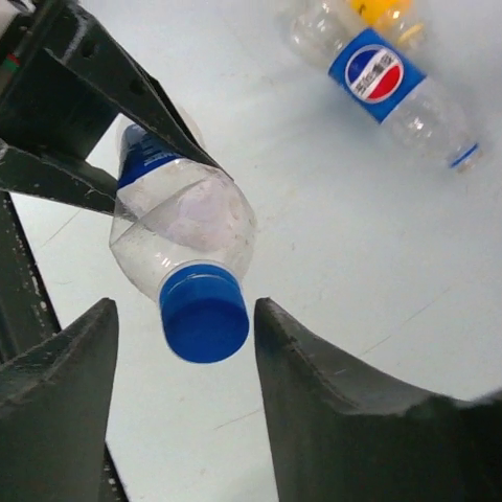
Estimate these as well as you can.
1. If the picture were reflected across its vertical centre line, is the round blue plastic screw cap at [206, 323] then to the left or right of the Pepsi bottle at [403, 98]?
right
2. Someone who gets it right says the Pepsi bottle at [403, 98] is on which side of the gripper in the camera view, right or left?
right
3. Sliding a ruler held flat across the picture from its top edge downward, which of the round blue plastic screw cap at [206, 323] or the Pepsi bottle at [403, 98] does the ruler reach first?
the Pepsi bottle
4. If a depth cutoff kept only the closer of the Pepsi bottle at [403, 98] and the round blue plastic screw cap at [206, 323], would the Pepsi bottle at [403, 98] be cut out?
yes
